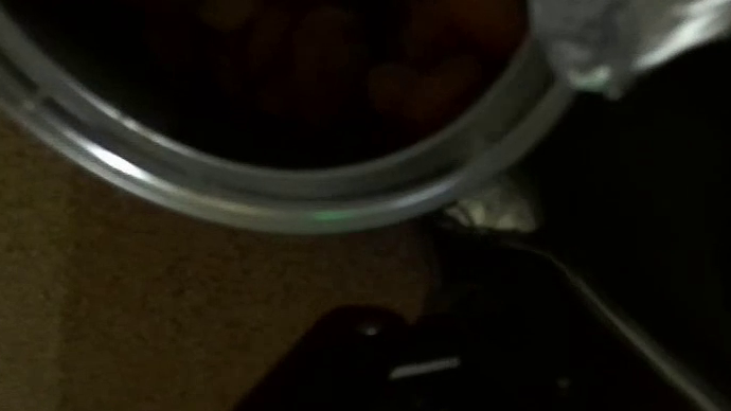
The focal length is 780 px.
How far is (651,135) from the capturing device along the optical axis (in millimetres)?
153

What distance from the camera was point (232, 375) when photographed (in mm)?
216

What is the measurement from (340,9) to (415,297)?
0.281 feet

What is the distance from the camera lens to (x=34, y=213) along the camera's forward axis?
198 mm

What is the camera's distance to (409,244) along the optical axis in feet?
0.579

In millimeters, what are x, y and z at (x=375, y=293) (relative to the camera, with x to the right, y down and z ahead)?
(3, 21, 188)

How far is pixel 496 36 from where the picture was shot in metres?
0.102

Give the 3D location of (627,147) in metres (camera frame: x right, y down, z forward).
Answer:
(0.055, -0.012, 0.156)

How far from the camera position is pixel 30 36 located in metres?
0.107

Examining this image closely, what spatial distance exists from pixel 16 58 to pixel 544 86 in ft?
0.223

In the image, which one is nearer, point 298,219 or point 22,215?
point 298,219

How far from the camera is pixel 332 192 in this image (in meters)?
0.108

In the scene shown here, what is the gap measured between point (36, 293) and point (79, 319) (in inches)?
0.48

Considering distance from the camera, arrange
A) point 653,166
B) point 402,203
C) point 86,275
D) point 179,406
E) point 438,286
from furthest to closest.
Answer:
1. point 179,406
2. point 86,275
3. point 438,286
4. point 653,166
5. point 402,203

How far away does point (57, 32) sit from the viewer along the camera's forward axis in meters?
0.111

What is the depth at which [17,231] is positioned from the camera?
0.203 m

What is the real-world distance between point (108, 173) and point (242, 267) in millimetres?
83

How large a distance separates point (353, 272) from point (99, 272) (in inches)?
2.55

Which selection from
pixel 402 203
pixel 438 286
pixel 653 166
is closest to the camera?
pixel 402 203

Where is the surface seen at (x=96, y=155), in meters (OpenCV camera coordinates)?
(-0.036, -0.007, 0.112)

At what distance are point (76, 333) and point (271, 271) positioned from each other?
0.063 metres

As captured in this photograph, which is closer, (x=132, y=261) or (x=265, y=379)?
(x=265, y=379)
